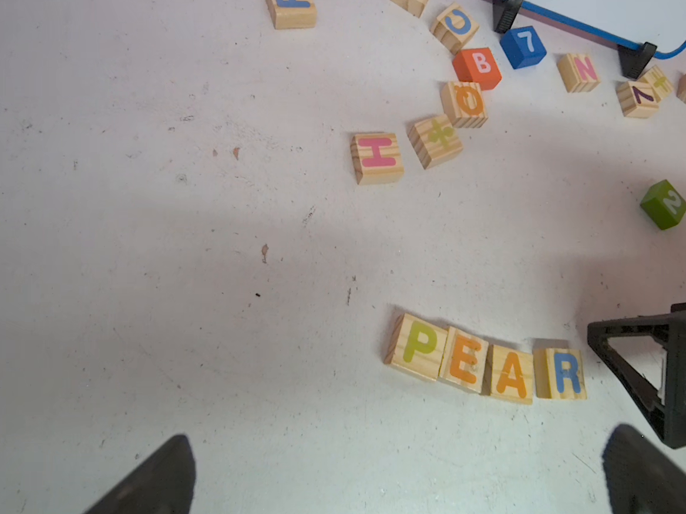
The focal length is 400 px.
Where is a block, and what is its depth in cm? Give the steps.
Position in the image: (289, 0)
Edge pixels: (267, 4), (314, 2)
Span in the image = √((314 - 267)² + (4 - 2)²) = 47 px
Real span ≈ 3.2 cm
Distance from the camera = focal length · real span / span in the image = 400 · 3.2 / 47 = 27.2 cm
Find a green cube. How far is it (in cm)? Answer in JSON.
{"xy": [661, 203], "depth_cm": 33.7}
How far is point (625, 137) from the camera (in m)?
0.369
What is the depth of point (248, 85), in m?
0.263
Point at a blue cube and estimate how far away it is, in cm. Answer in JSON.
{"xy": [524, 51], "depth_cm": 33.9}
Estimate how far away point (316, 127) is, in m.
0.269
